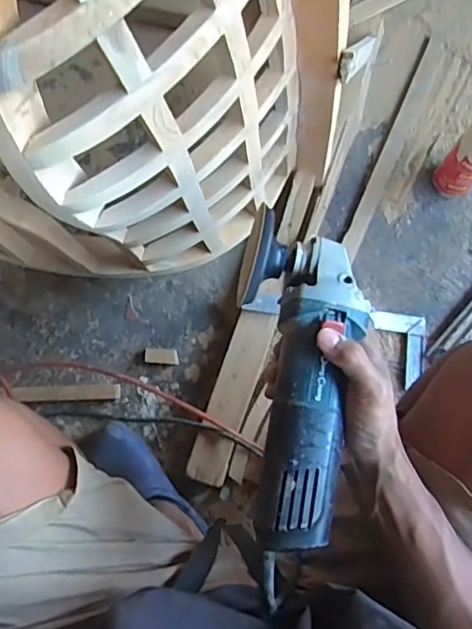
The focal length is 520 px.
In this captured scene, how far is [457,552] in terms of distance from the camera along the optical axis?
418mm

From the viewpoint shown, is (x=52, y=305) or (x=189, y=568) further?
(x=52, y=305)

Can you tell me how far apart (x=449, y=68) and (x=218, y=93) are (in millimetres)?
647

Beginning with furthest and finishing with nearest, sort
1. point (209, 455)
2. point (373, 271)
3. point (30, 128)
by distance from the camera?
point (373, 271)
point (209, 455)
point (30, 128)

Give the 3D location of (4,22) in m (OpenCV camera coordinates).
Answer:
(-0.147, -0.185, 0.308)

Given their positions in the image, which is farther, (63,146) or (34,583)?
(34,583)

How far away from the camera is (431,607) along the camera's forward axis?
408 millimetres

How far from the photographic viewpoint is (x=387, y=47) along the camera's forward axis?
36.21 inches

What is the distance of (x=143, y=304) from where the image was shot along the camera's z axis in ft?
2.810

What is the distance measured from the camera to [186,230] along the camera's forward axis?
64.6 centimetres

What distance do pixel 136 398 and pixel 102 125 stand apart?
20.88 inches

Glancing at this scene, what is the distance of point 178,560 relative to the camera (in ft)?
1.702

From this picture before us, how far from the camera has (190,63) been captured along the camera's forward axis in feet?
1.246

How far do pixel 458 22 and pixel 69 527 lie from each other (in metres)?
1.003

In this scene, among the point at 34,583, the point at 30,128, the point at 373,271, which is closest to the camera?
the point at 30,128

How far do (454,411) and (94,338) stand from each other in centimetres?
58.8

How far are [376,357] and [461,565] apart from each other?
0.167 m

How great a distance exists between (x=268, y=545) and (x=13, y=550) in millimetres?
226

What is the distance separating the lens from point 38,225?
0.536 meters

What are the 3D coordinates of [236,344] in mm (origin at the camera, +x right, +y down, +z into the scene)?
(-2, 42, 802)

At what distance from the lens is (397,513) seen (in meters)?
0.421

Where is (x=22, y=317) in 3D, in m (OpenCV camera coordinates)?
(-0.362, 0.002, 0.856)

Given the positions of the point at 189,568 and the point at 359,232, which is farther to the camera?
the point at 359,232
